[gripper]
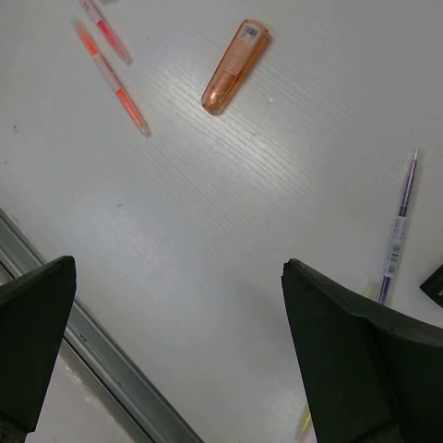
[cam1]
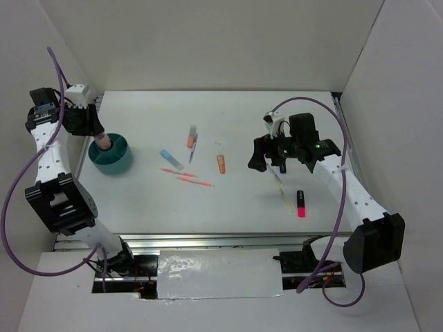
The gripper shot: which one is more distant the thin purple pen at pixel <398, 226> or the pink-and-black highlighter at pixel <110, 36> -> pink-and-black highlighter
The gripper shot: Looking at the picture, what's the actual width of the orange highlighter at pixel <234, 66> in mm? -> 26
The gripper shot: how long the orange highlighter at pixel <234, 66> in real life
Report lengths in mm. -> 85
